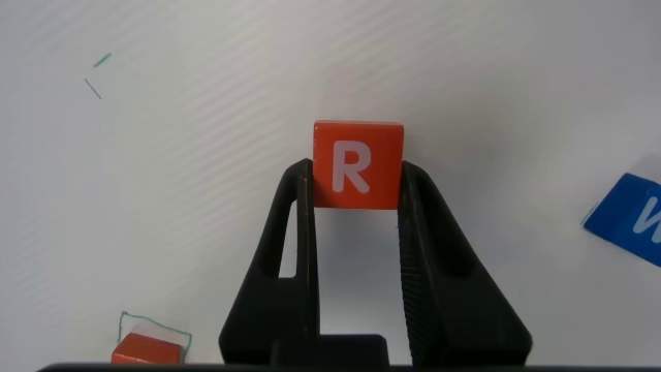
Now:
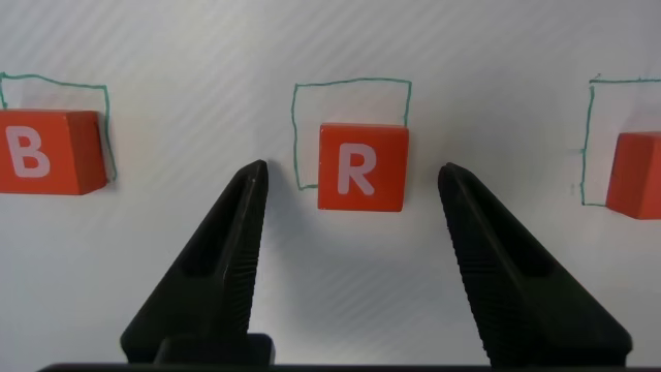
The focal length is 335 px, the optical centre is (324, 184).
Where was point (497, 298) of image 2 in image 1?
on the gripper
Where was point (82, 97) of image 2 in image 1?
[174, 336]
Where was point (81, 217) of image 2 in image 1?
out of view
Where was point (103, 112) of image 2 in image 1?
[186, 347]
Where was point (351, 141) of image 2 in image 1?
moved
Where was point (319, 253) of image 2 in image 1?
out of view
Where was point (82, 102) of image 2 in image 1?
[173, 339]
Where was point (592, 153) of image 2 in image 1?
out of view
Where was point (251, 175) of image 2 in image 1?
on the gripper
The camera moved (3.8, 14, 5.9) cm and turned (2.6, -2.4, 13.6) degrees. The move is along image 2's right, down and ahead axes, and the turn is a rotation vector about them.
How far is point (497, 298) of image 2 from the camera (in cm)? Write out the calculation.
Match in image 1: it moves with the camera, so can't triangulate
Depth ≈ 8.1 cm
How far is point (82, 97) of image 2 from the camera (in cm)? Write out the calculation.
Match in image 1: (174, 336)
Lens distortion: small
With the camera's turn undone = (174, 336) rotated by (-2.6, 2.4, -13.6) degrees = (229, 382)
Disparity in y = 382 − 97 = 285 px
Pixels from centre = 382 − 184 = 198 px
Depth = (focal length × move down − pixels from centre × move ahead) / disparity = (335 × 14 − 198 × 5.9) / 285 = (4690 − 1168.2) / 285 = 3521.8 / 285 = 12.4 cm
